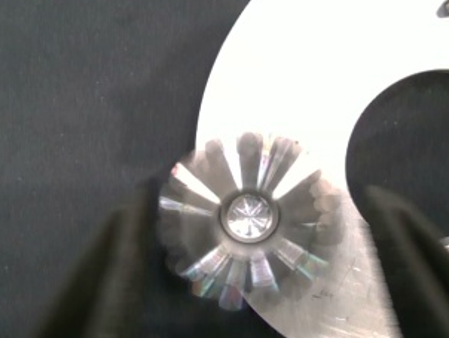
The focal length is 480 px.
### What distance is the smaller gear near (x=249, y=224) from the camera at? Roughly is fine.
125 mm

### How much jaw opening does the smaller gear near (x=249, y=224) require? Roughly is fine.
50 mm

